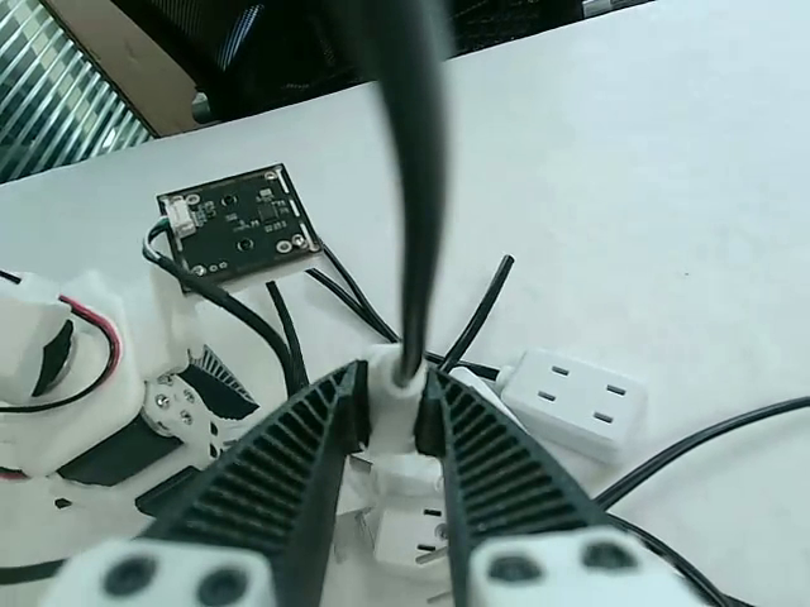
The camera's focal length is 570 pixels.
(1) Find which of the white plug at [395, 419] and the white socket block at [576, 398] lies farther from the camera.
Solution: The white socket block
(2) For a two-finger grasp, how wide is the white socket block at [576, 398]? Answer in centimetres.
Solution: ~3.4cm
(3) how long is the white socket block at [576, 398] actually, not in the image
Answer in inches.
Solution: ~2.3in
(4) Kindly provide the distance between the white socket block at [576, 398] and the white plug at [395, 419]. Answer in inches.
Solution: ~4.1in
